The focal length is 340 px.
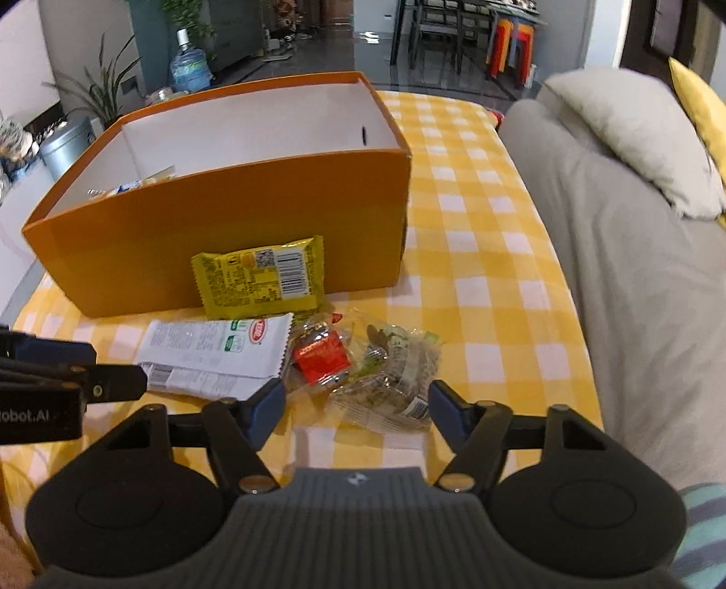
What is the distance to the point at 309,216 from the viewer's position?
8.01 inches

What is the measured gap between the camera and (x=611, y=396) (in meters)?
0.332

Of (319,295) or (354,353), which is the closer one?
(354,353)

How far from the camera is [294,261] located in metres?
0.214

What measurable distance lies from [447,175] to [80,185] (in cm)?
40.5

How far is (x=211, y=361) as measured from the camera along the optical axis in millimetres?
201

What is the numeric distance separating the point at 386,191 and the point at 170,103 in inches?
11.61

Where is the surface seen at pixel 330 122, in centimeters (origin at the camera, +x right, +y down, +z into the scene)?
(-3.2, -21.0, 34.9)

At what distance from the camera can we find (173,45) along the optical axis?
5.582 feet

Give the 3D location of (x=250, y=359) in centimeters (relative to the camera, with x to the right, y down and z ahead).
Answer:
(-6.5, 3.2, 19.7)

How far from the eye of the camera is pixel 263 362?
0.193m

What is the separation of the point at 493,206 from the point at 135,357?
370mm

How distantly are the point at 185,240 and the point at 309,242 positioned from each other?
3.26 inches

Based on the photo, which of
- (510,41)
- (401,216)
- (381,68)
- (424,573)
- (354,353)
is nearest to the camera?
(424,573)

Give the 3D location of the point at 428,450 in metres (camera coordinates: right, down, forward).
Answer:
(0.042, 0.087, 0.189)

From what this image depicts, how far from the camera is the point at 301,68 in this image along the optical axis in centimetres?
228.5

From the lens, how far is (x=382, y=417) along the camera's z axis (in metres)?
0.177

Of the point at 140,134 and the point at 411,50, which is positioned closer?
the point at 140,134

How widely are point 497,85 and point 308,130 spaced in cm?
255.2

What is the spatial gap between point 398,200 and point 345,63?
115.73 inches

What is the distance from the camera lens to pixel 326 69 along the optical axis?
2.242 m

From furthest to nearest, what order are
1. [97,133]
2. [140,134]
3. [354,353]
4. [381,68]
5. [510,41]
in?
[381,68] → [510,41] → [97,133] → [140,134] → [354,353]

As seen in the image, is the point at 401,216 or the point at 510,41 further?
the point at 510,41
